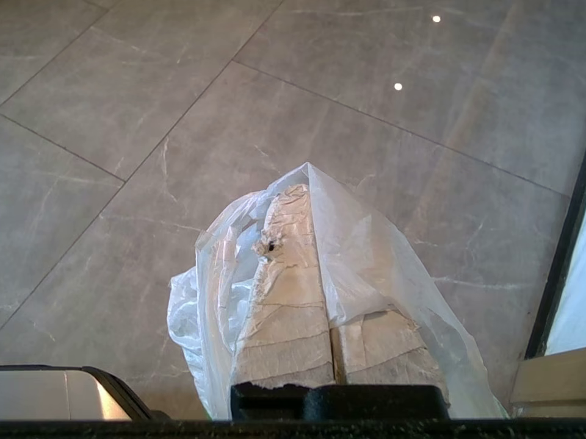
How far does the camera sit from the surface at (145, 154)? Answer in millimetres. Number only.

854

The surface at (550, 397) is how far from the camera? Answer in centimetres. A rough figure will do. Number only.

56

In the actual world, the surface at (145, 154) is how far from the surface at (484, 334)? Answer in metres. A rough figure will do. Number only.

0.76

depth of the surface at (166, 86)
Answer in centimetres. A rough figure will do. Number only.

95

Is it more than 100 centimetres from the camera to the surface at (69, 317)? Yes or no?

No.

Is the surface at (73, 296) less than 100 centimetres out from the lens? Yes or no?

Yes.

